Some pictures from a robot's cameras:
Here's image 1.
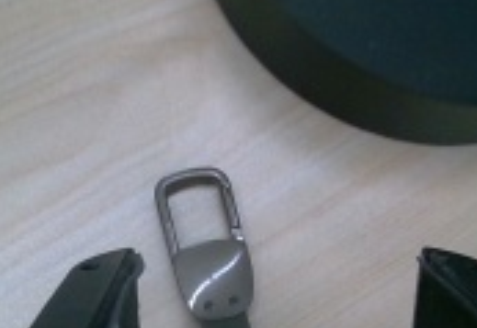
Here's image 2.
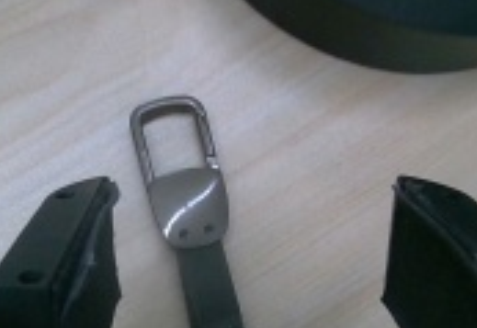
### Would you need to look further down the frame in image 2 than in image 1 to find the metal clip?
no

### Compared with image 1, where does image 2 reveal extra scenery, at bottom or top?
bottom

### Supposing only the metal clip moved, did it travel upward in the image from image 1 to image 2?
yes

